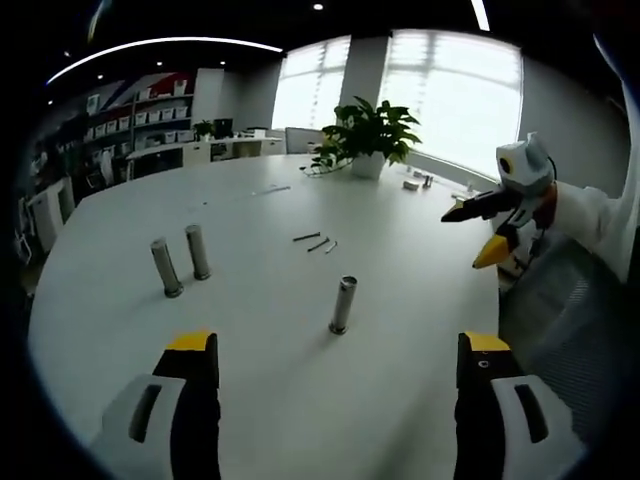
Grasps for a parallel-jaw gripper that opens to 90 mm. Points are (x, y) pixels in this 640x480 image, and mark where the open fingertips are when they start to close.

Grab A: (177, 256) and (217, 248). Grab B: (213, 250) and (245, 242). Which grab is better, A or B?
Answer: A

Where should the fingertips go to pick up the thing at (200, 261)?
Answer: [[181, 255], [213, 248]]

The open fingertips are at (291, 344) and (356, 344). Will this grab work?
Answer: No

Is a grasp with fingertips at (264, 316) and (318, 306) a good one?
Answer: No

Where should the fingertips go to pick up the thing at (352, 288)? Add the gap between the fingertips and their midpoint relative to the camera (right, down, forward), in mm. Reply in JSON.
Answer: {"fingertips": [[335, 293], [351, 319]], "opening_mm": 34, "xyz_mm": [9, 55, 183]}

